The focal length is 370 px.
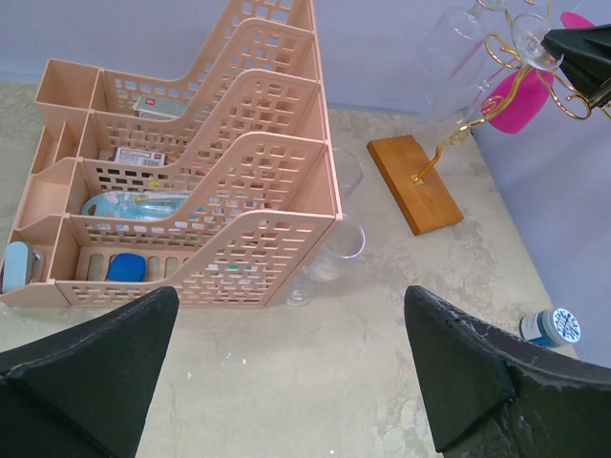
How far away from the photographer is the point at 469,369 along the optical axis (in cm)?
9.1

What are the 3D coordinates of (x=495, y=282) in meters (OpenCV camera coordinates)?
(0.359, 0.098, 0.713)

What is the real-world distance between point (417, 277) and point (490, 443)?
1.959ft

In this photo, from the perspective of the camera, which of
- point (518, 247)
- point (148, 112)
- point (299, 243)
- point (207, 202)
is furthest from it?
point (518, 247)

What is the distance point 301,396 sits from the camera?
1.650 feet

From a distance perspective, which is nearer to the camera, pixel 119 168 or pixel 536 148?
pixel 119 168

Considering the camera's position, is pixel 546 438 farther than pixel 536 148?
No

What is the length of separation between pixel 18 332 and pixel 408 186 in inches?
25.29

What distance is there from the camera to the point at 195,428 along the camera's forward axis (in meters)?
0.446

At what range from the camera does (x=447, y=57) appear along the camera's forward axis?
0.523m

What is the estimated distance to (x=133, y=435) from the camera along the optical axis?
0.111 meters

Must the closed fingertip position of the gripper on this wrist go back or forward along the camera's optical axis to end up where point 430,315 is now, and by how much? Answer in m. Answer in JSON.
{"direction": "back", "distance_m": 0.030}

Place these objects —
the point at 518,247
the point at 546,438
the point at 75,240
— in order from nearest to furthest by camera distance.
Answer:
the point at 546,438 < the point at 75,240 < the point at 518,247

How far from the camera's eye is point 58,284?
39.3 centimetres

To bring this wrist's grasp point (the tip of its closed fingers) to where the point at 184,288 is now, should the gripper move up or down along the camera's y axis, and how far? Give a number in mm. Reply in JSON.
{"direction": "down", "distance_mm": 42}

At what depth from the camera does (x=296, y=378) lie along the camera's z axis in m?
0.512

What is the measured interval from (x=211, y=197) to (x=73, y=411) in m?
0.344

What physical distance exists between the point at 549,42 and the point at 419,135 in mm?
428

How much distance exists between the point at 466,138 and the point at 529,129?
0.135m

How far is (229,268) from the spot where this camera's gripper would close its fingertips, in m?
0.263

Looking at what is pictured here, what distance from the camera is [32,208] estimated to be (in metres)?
0.467

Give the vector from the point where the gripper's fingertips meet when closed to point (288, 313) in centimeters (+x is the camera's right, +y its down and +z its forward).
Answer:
(-2.4, 9.5, 40.2)

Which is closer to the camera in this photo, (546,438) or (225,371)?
(546,438)

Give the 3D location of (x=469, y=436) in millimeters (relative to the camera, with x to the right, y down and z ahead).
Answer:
(39, 50, 90)

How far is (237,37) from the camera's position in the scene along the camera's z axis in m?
0.415

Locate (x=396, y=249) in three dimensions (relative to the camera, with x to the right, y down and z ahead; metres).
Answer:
(0.156, 0.031, 0.670)

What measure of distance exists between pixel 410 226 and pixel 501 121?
235 mm
